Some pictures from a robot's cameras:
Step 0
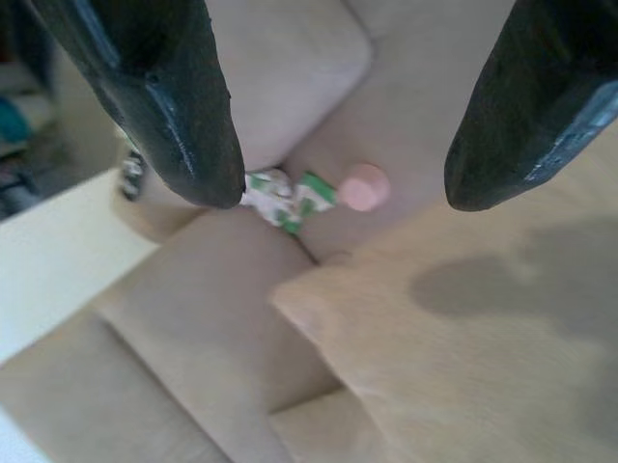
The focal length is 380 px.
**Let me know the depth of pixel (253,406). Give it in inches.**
around 32.3 inches

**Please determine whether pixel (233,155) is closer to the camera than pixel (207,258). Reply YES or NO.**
YES

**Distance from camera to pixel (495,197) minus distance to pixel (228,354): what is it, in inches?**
around -28.8 inches

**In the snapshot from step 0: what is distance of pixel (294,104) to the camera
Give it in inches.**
around 21.2 inches

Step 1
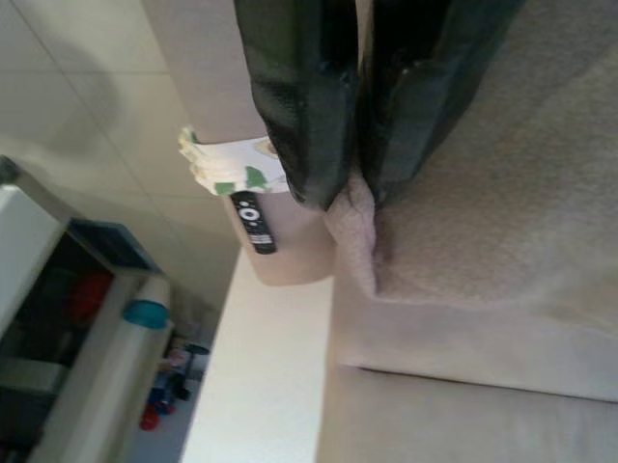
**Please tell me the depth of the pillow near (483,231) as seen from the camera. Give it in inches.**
around 3.6 inches

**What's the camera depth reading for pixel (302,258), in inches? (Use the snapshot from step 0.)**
around 34.9 inches

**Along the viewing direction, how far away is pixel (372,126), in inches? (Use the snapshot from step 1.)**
around 2.7 inches

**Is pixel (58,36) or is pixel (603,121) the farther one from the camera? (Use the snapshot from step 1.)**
pixel (58,36)

